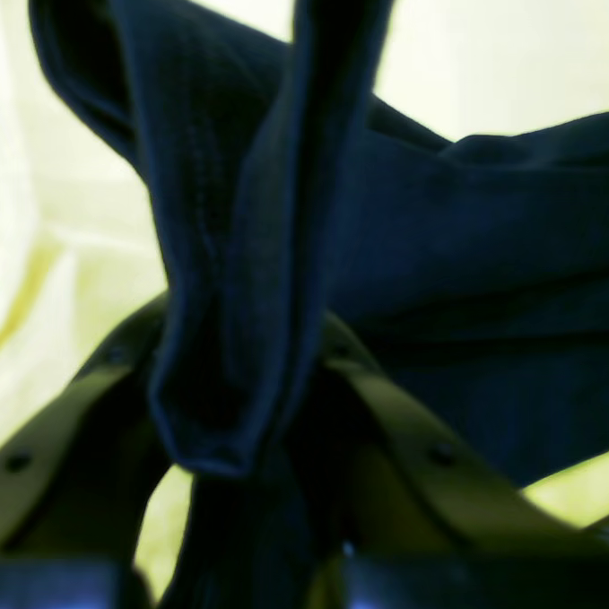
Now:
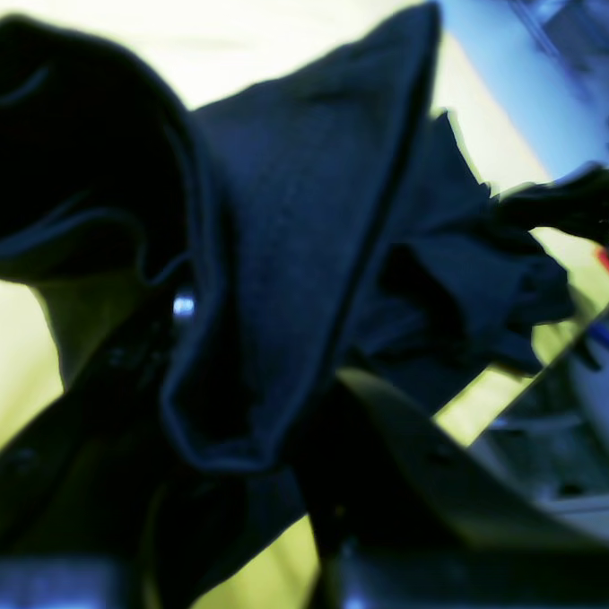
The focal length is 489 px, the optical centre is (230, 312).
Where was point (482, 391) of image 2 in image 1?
out of view
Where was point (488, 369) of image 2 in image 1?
out of view
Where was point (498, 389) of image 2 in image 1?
out of view
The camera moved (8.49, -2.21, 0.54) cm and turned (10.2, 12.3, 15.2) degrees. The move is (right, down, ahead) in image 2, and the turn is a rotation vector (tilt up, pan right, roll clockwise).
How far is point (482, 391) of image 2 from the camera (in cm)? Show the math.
Same point in image 1: out of view, so can't triangulate
Depth by eye ≈ 36.6 cm
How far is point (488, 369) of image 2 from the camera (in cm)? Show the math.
Same point in image 1: out of view, so can't triangulate
Depth by eye ≈ 37.8 cm
